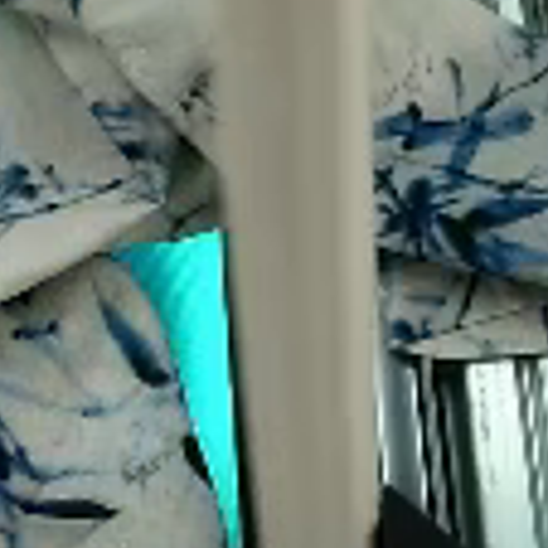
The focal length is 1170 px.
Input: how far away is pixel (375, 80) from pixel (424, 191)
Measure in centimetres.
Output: Approximately 3.2 centimetres
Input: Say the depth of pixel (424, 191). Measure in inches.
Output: Approximately 11.5 inches
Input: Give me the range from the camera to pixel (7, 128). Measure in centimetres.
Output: Approximately 27.6 centimetres
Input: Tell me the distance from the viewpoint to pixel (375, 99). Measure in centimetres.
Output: Approximately 29.9 centimetres
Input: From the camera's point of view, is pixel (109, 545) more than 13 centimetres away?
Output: Yep
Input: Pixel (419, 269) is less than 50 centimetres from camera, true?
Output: Yep
